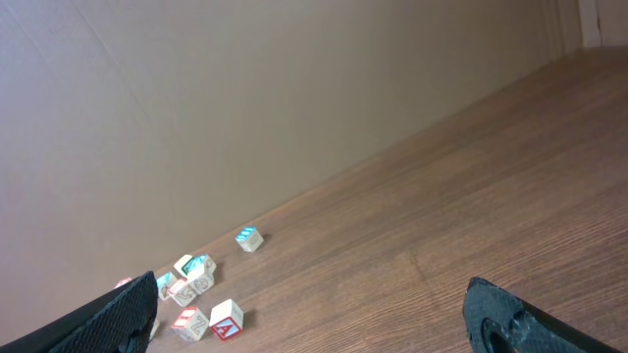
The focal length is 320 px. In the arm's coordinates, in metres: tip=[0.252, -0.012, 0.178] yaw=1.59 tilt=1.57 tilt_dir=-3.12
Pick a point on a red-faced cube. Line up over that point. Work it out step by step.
Red-faced cube: pixel (228, 315)
Spot straight below the gripper: below the image
Error right in the image: about -0.197 m
Error up in the image: about 0.202 m
Image right, in the arm's axes = (cos(yaw), sin(yaw)) = (cos(1.59), sin(1.59)) = (-0.019, 1.000)
Image up, in the arm's axes = (-sin(yaw), cos(yaw)) = (-1.000, -0.019)
Move = error right * image right + error up * image up = -0.197 * (-0.019, 1.000) + 0.202 * (-1.000, -0.019) = (-0.198, -0.201) m
Target = tip + move = (0.252, -0.012) + (-0.198, -0.201) = (0.054, -0.213) m
Distance to move = sqrt((-0.198)^2 + (-0.201)^2) = 0.282 m
Lined up already (within 0.02 m)? 0.282 >= 0.02, so no
